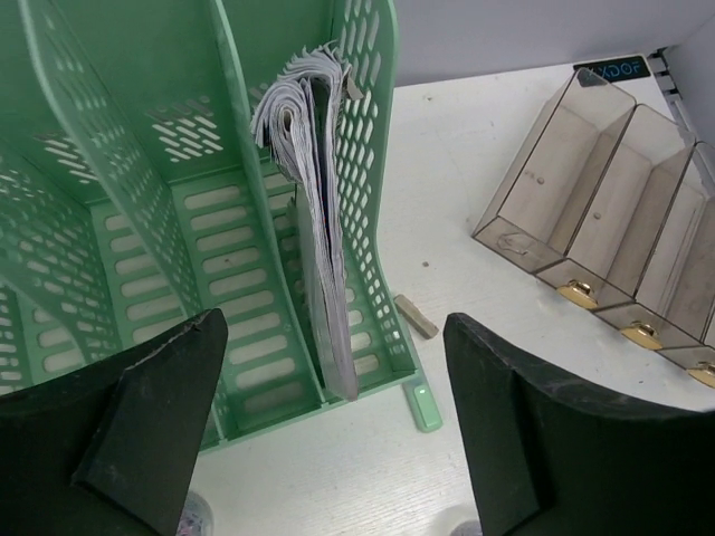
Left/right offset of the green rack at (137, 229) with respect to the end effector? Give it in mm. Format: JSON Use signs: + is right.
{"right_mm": -125}
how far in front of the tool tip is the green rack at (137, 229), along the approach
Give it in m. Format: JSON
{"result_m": 0.108}
